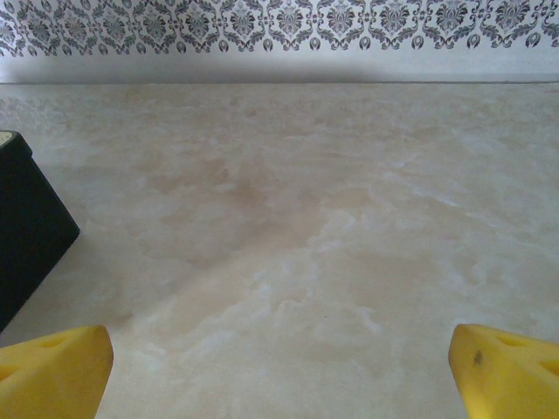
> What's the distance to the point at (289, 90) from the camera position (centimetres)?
42.6
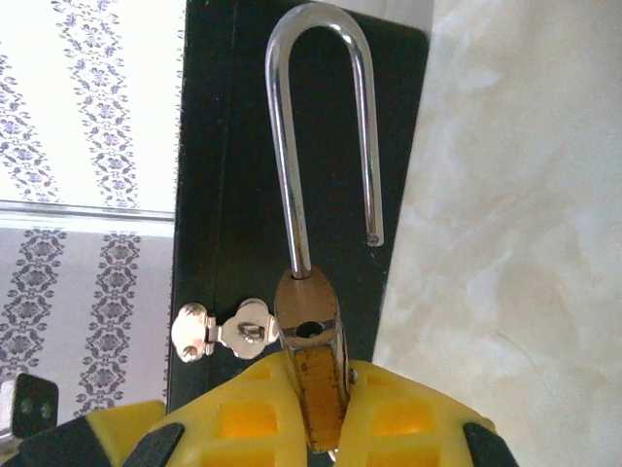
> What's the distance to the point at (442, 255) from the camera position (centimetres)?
12.9
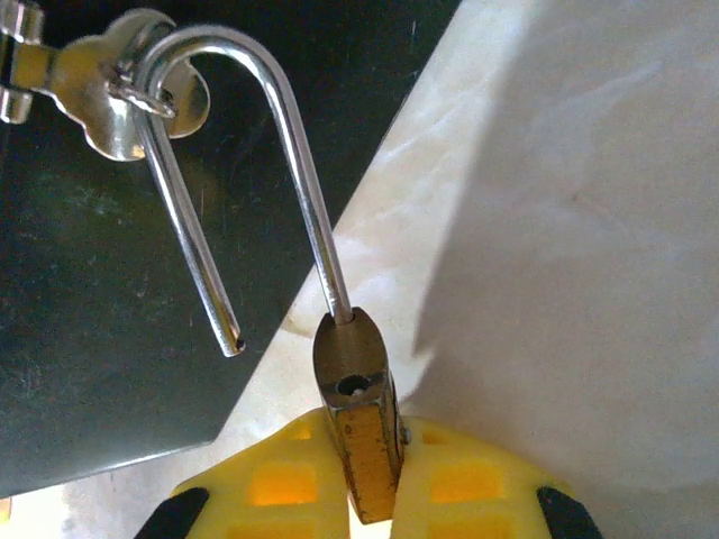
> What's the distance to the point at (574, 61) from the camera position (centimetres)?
7.8
